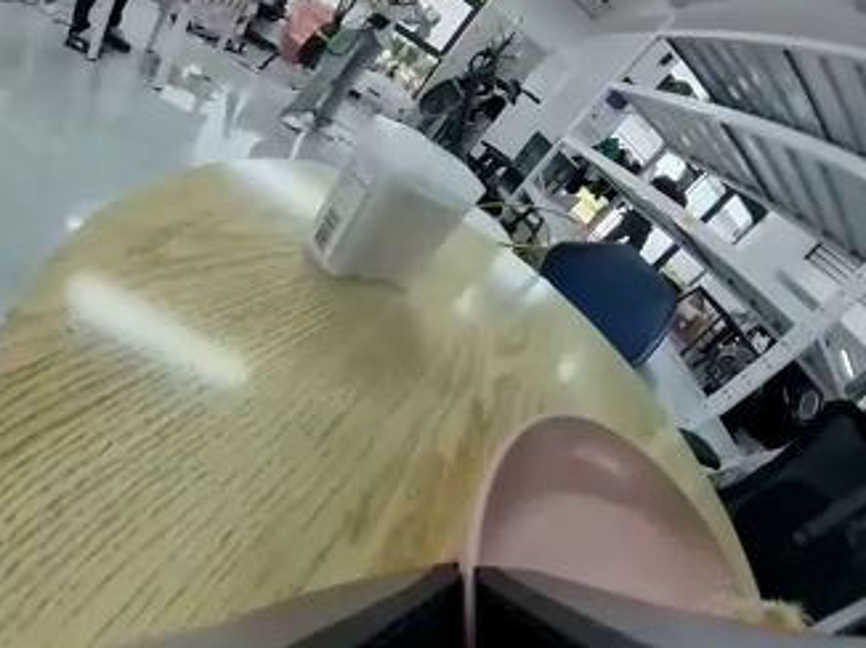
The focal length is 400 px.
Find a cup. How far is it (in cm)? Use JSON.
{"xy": [389, 200], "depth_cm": 18.6}
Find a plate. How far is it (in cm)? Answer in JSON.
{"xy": [612, 505], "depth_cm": 20.7}
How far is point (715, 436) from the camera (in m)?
1.17
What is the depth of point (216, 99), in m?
2.13
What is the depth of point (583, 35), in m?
4.08
